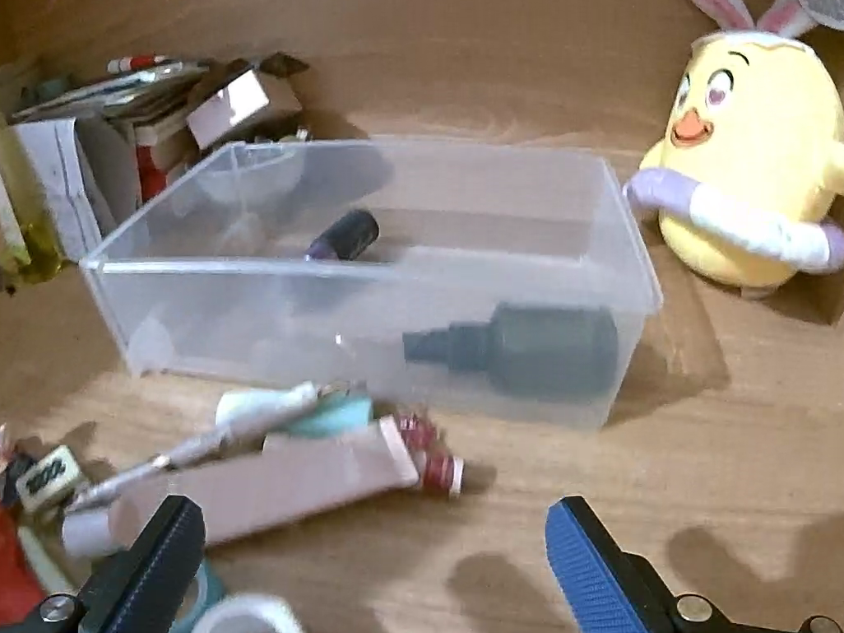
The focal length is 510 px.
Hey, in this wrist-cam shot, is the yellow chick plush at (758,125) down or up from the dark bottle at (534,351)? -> up
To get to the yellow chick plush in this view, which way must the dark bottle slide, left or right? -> right
